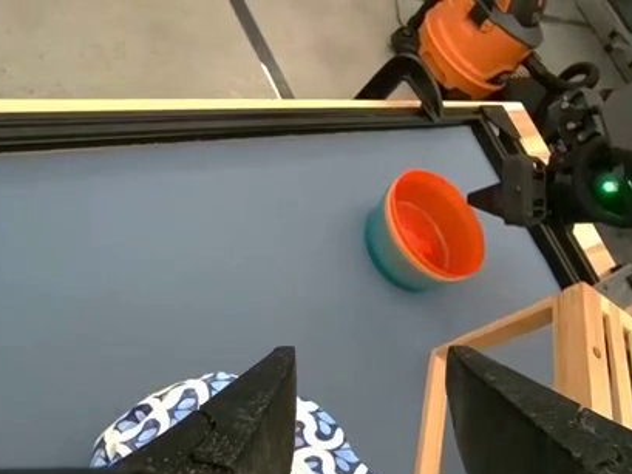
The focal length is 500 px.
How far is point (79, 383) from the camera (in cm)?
32.1
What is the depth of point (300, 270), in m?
0.46
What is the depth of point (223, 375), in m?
0.30
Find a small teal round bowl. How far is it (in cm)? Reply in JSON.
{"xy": [393, 264], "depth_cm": 49.3}
